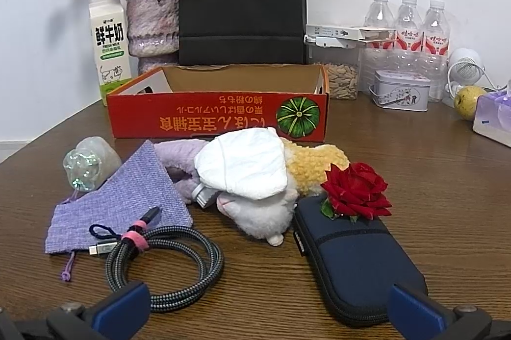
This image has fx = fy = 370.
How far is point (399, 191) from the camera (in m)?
0.379
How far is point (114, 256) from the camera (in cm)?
26.6
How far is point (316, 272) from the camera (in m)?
0.260
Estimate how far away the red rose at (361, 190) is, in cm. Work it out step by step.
True size: about 4.6 cm
Endpoints: (327, 193), (385, 189)
Apparent size = sqrt((385 - 327)^2 + (193 - 189)^2) = 58 px
Distance = focal length * true size / apparent size = 370 * 4.6 / 58 = 29.3 cm
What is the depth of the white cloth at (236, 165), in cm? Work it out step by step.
True size: about 7.5 cm
Endpoints: (197, 170), (284, 160)
Apparent size = sqrt((284 - 197)^2 + (170 - 160)^2) = 88 px
Distance = focal length * true size / apparent size = 370 * 7.5 / 88 = 31.5 cm
